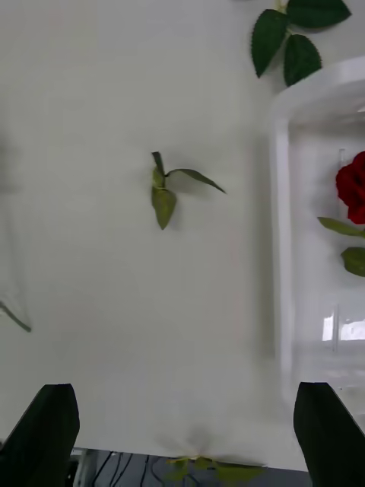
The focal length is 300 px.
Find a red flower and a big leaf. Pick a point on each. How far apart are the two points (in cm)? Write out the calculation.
Red flower: pixel (350, 183), depth: about 28.4 cm
Big leaf: pixel (269, 31), depth: about 28.8 cm
Gap in the image plane: about 16.7 cm
Depth gap = 28.8 - 28.4 = 0.4 cm
Straight-line distance = sqrt(gap in the image plane^2 + depth gap^2) = sqrt(16.7^2 + 0.4^2) = 16.7 cm
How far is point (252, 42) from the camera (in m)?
0.296
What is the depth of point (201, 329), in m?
0.402
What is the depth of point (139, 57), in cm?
32.1
